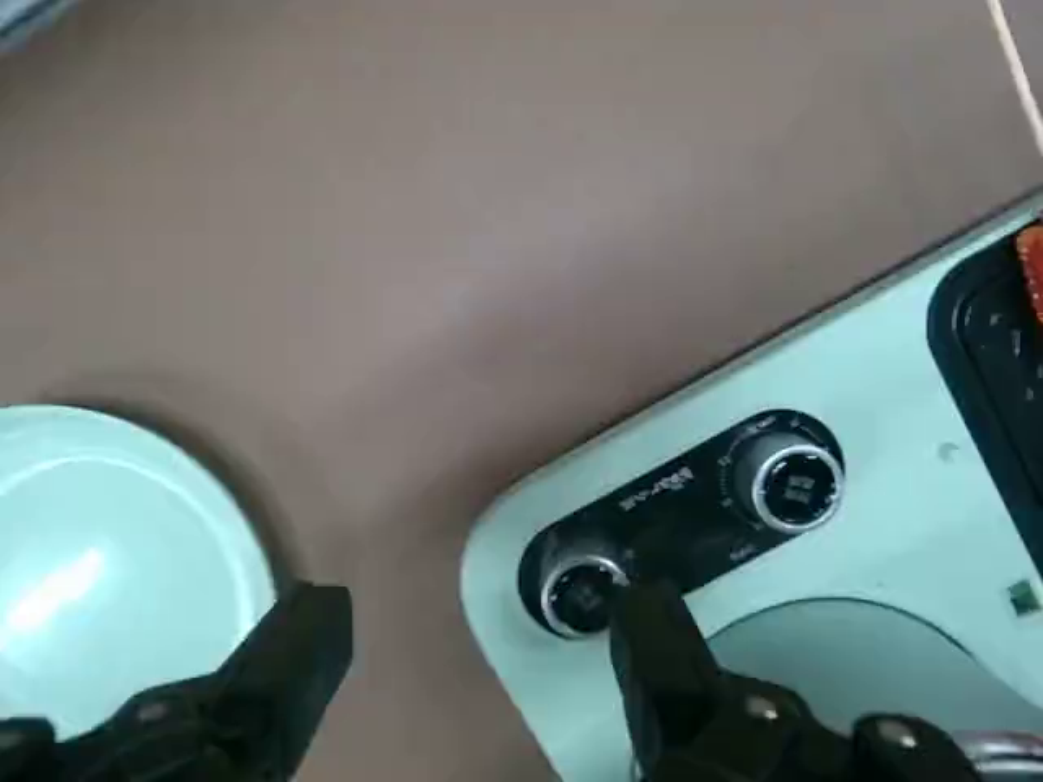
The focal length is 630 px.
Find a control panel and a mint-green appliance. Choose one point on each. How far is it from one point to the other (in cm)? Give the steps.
Control panel: pixel (683, 518), depth ≈ 22.8 cm
Mint-green appliance: pixel (888, 426), depth ≈ 22.5 cm
Offset across the image ≈ 8.1 cm
Depth offset = 22.8 − 22.5 = 0.3 cm
Straight-line distance = √(offset across the image² + depth offset²) = √(8.1² + 0.3²) = 8.1 cm
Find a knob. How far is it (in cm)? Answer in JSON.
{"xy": [796, 484], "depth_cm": 20.9}
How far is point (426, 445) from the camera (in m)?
0.292
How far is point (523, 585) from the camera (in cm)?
23.0
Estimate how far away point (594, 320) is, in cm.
28.4
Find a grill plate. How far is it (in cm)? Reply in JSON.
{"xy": [1001, 375], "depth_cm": 22.3}
